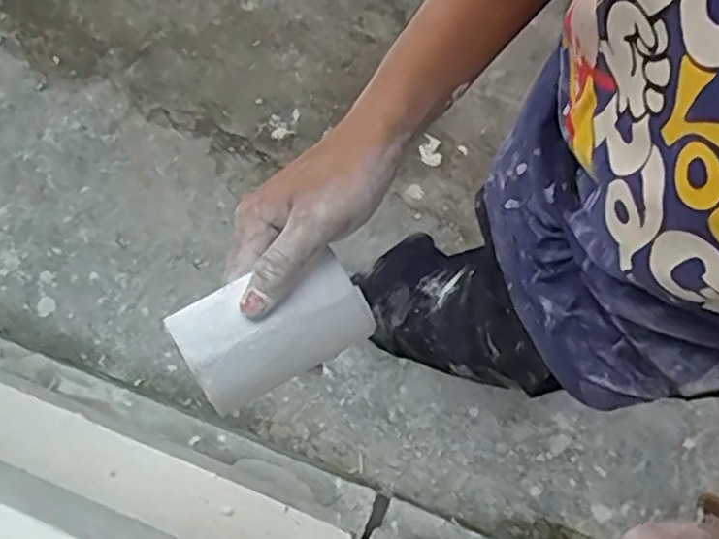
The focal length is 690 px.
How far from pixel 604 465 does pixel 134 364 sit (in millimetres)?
1010

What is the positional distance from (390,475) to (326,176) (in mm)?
1139

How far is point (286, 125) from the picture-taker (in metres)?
1.61

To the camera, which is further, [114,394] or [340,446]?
[340,446]

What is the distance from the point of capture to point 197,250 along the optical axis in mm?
1574

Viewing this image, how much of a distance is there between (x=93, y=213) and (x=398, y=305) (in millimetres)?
1010

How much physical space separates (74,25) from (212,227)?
2.064 feet

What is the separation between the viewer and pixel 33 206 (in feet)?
5.30

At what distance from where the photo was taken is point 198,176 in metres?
1.61

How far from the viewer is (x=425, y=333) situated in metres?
0.79

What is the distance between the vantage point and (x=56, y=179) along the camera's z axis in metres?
1.64

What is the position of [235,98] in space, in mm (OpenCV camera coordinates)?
(-291, -401, 1632)

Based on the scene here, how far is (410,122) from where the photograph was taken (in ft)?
1.33

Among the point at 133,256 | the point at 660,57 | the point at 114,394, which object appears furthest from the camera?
the point at 133,256

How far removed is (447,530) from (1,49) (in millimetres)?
1530

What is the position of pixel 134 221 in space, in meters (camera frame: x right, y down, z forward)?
(-0.518, -0.110, 1.608)

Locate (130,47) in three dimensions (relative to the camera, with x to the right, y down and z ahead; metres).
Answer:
(-0.554, -0.539, 1.692)

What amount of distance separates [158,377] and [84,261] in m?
0.33

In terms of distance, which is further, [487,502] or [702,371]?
[487,502]

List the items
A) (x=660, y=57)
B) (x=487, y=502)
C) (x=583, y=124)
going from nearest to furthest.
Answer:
(x=660, y=57) → (x=583, y=124) → (x=487, y=502)

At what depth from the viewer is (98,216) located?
1605 millimetres

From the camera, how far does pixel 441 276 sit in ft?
2.66
